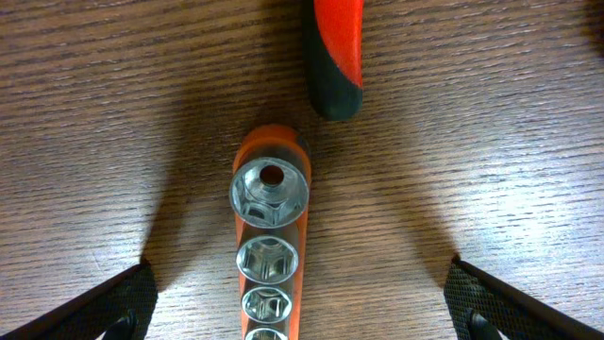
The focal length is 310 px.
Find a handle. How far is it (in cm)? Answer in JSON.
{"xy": [332, 17], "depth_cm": 5.8}
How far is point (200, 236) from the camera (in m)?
0.091
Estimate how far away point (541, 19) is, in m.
0.067
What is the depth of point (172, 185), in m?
0.084
